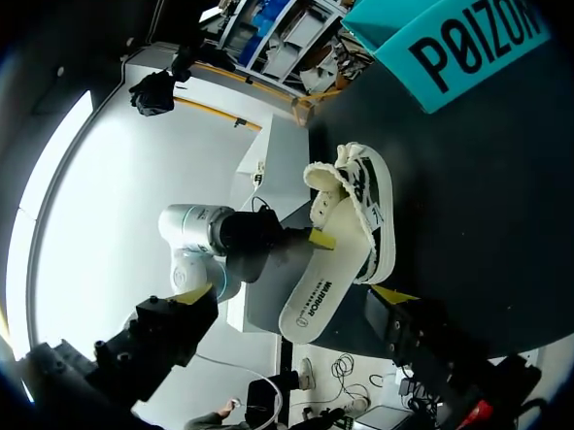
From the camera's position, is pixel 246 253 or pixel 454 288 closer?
pixel 454 288

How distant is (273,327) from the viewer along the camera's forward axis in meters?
0.533

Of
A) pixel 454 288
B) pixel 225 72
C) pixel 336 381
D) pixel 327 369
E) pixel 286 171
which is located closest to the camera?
pixel 454 288

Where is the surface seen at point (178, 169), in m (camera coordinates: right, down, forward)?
(-0.932, -0.392, 1.546)

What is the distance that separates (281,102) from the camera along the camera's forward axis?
222.5 cm

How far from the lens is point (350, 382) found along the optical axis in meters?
0.953

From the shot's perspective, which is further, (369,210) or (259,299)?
(259,299)

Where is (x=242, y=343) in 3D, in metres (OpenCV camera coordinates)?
(-0.378, 1.056, 1.423)

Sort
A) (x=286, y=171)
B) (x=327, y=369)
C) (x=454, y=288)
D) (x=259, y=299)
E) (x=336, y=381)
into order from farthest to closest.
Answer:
(x=327, y=369) > (x=336, y=381) > (x=259, y=299) > (x=286, y=171) > (x=454, y=288)

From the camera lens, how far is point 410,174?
0.284 metres

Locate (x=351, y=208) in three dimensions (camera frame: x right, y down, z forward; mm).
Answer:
(103, -11, 318)

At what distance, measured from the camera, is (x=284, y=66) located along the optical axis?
1.869 m

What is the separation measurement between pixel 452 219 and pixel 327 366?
4.839 feet

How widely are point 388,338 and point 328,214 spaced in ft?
0.877

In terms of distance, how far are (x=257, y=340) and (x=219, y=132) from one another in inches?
76.00

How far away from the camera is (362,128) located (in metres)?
0.417

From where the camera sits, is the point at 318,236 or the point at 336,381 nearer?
the point at 318,236

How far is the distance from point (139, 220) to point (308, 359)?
1753mm

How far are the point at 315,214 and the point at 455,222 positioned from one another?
216mm

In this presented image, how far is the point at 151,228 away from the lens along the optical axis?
1.339m

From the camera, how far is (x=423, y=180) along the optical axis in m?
0.259

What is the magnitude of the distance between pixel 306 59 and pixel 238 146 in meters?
1.620

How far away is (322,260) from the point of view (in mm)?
283
